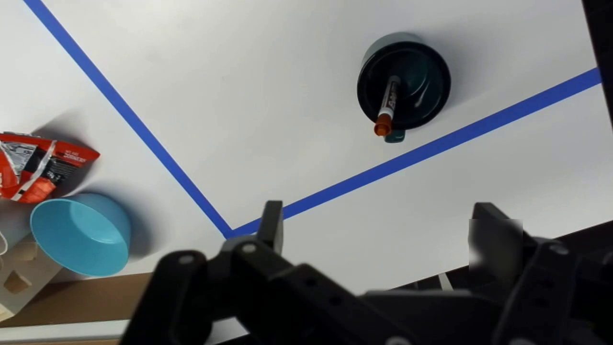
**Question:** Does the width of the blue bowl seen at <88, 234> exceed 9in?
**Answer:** Nope

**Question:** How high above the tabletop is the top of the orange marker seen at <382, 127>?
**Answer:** About 5in

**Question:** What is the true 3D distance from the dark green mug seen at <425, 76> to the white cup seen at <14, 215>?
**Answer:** About 28in

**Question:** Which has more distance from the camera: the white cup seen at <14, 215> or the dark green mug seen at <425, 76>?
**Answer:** The white cup

